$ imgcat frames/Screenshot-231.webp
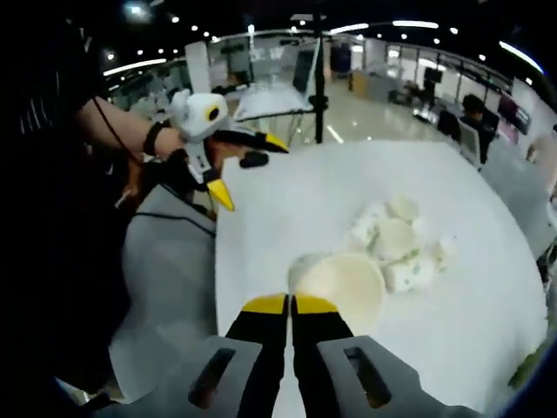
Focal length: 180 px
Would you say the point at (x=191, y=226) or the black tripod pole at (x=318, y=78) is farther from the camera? The black tripod pole at (x=318, y=78).
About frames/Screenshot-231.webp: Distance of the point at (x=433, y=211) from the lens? 0.415m.
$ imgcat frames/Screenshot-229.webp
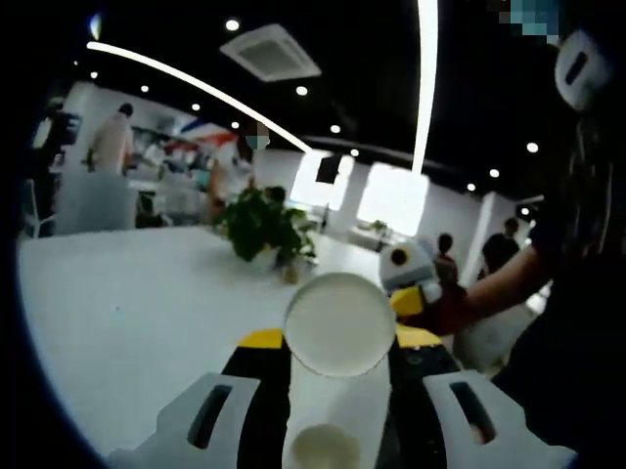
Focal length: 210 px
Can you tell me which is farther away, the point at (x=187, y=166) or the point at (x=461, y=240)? The point at (x=461, y=240).
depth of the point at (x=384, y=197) 5.296m.
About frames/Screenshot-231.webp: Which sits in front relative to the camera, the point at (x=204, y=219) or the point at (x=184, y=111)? The point at (x=184, y=111).
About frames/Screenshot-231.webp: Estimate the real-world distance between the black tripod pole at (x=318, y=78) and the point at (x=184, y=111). 0.602m.
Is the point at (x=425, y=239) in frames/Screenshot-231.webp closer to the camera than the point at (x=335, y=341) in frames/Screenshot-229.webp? Nope.
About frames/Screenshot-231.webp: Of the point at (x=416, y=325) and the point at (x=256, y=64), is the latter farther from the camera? Yep.
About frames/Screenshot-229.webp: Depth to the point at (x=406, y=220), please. 5.185m.
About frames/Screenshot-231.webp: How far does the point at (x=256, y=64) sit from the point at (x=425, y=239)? 6.080m.
